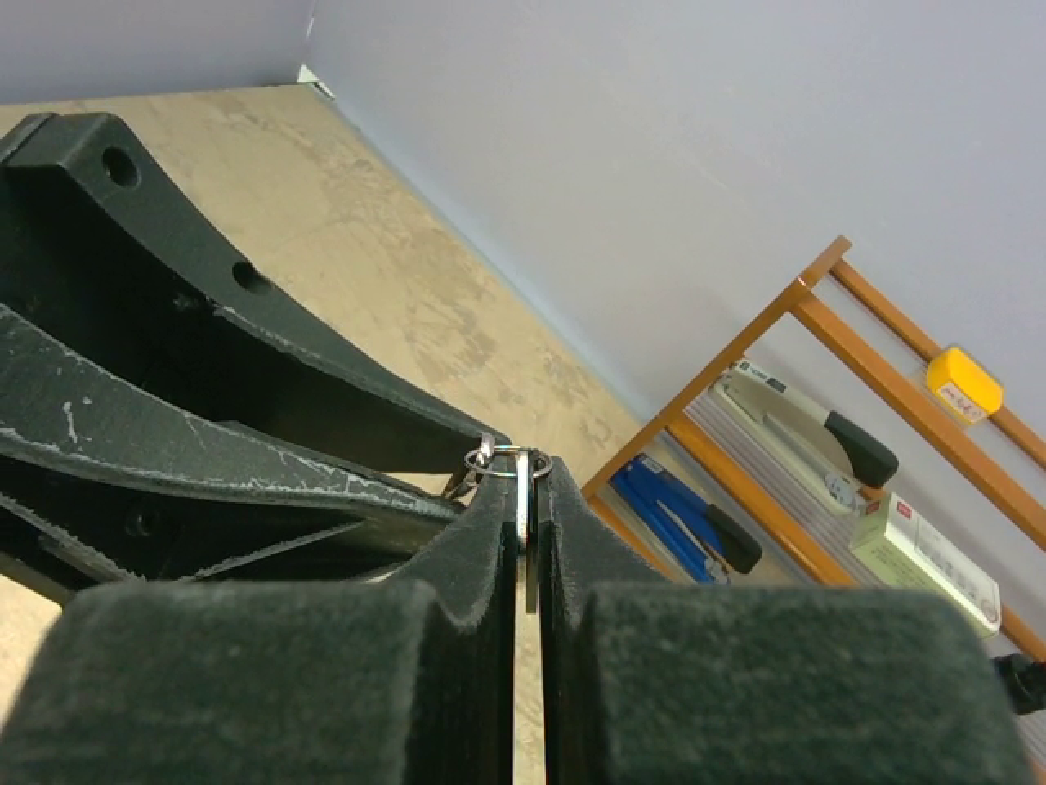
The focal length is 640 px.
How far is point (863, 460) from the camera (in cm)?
49.3
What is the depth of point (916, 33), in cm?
47.4
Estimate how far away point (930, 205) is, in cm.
50.8
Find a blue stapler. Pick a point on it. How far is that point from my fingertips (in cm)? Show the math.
Where the fingertips would meet: pixel (528, 469), depth ≈ 15.0 cm
Blue stapler: pixel (706, 540), depth ≈ 59.1 cm
Ahead = object depth − fingertip depth = 59.1 − 15.0 = 44.1 cm
Right of the fingertips ≈ 16.1 cm
Down from the fingertips ≈ 11.3 cm
Distance = √(ahead² + right² + down²) = √(44.1² + 16.1² + 11.3²) = 48.3 cm
